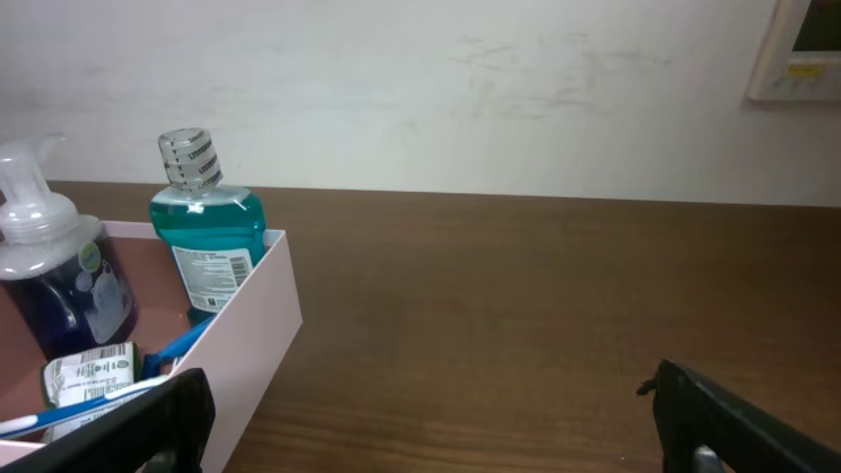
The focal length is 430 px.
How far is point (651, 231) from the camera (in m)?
0.516
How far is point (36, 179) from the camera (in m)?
0.287
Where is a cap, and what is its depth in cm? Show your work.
Pixel: (188, 153)
Edges: (181, 129), (198, 187)
Size in pixels = √((198 − 181)² + (187 − 129)²) = 60 px
Real size ≈ 3.8 cm
Distance = focal length × real size ÷ size in pixels = 430 × 3.8 ÷ 60 = 27.2 cm
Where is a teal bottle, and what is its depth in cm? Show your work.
Pixel: (208, 221)
Edges: (159, 237), (258, 199)
Size in pixels = √((258 − 159)² + (237 − 199)²) = 106 px
Real size ≈ 7.5 cm
Distance = focal length × real size ÷ size in pixels = 430 × 7.5 ÷ 106 = 30.4 cm
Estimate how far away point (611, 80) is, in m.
0.527
